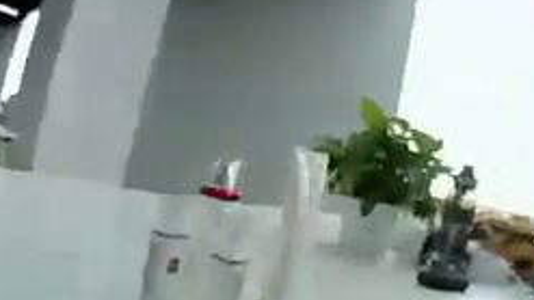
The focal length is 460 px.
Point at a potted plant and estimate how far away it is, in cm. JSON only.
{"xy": [383, 167], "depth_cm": 102.7}
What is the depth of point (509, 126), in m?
2.127
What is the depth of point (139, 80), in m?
3.139
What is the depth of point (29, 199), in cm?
77.0
